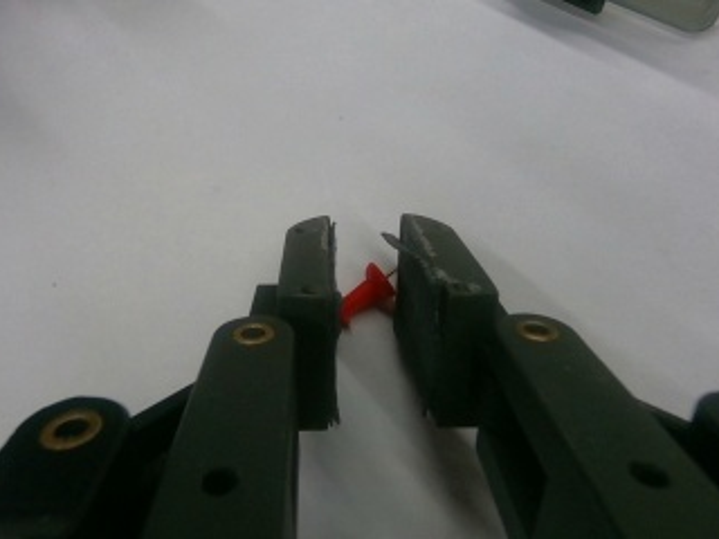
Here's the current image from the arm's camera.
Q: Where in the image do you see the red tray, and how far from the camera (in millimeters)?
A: This photo doesn't show any red tray.
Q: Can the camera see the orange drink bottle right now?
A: No
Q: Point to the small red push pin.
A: x=365, y=299
